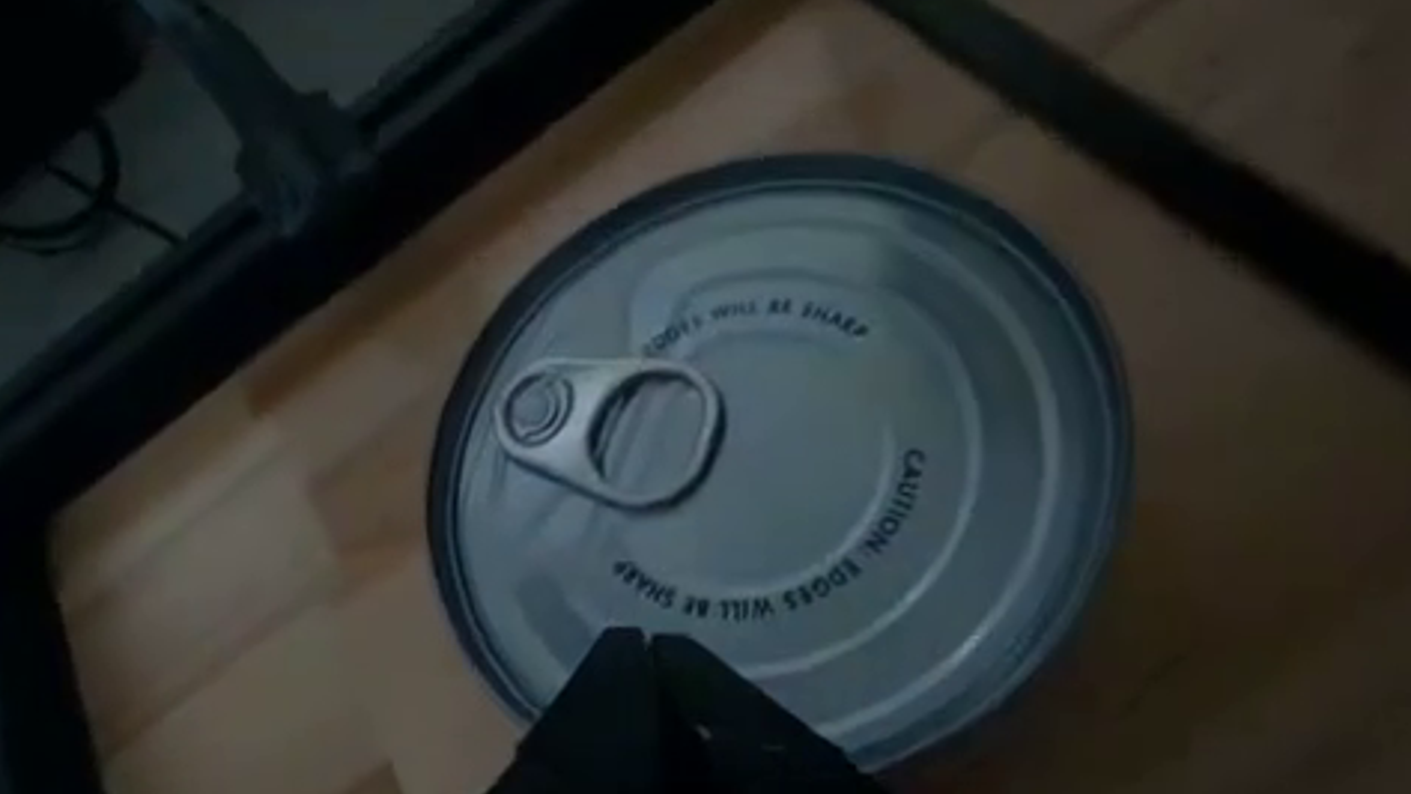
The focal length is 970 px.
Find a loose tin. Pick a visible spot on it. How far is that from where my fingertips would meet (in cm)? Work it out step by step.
Where the fingertips would meet: pixel (665, 685), depth ≈ 11.0 cm
Loose tin: pixel (786, 449), depth ≈ 11.3 cm
Ahead = object depth − fingertip depth = 11.3 − 11.0 = 0.3 cm
Right of the fingertips ≈ 1.4 cm
Down from the fingertips ≈ -2.7 cm
Total distance = √(ahead² + right² + down²) = √(0.3² + 1.4² + (-2.7)²) = 3.1 cm
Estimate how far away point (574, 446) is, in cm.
12.0
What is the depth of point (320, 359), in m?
0.192
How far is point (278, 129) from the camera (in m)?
0.183
